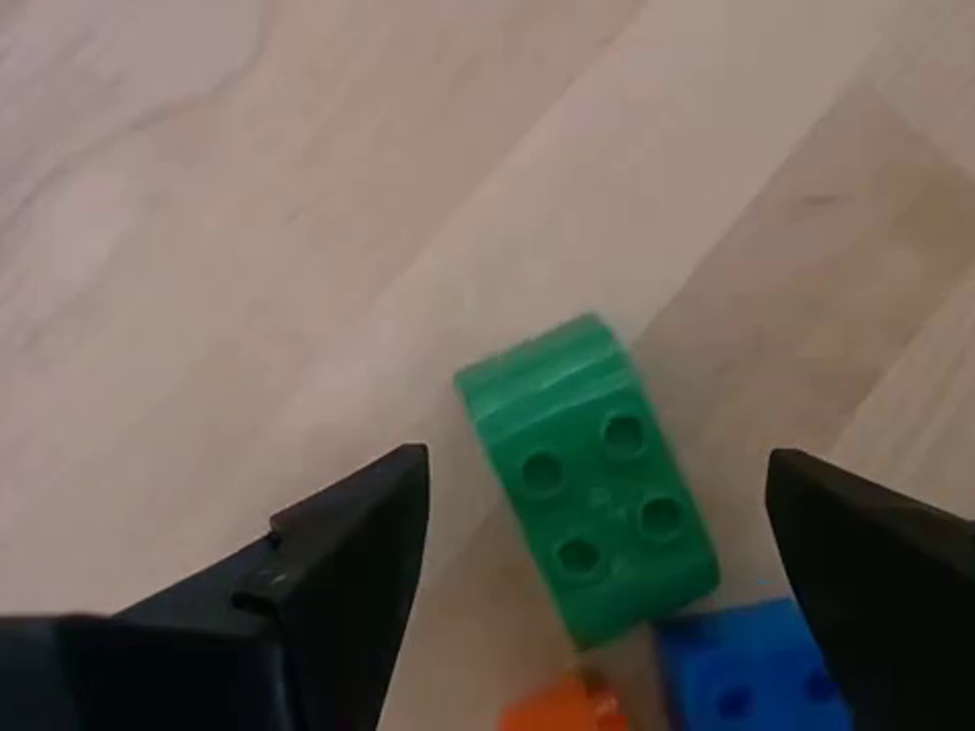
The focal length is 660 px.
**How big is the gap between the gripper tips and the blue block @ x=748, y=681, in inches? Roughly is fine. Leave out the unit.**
2

